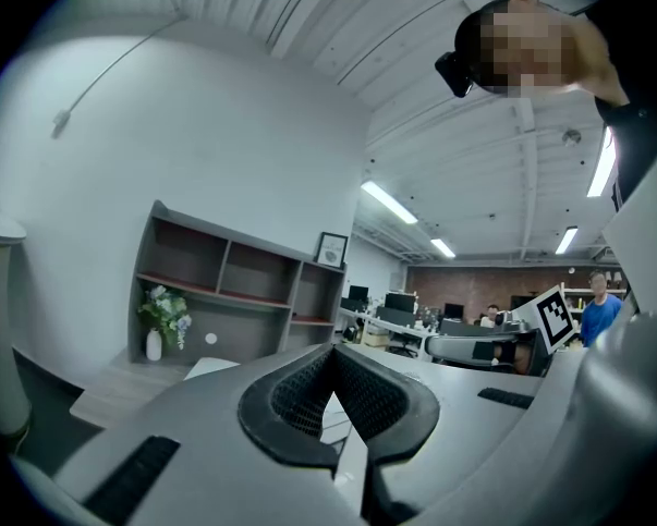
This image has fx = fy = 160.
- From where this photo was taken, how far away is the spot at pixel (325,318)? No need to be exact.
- ~89cm.
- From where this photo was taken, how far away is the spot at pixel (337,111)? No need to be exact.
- ~102cm.
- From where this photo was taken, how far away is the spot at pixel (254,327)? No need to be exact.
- ~72cm.
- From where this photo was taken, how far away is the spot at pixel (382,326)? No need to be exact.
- ~286cm.
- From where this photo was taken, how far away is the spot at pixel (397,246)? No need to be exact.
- ~478cm.
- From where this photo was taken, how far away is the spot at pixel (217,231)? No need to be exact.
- ~62cm.
